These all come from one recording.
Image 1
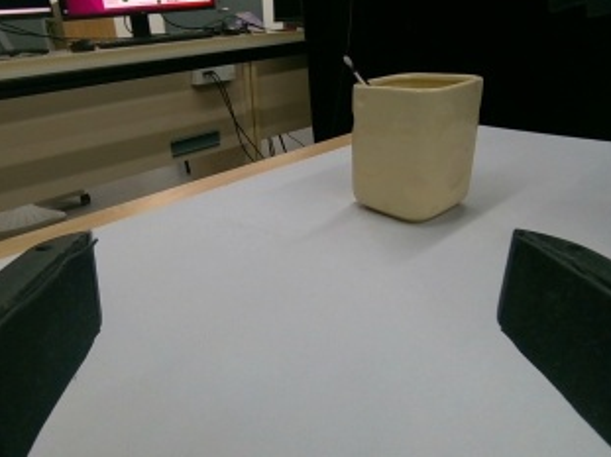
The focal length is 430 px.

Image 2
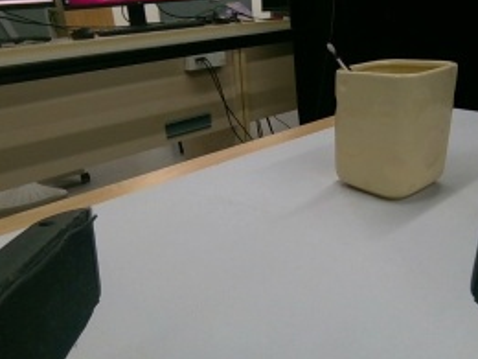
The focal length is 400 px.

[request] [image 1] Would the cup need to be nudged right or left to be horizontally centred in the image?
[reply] left
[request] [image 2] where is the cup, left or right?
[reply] right
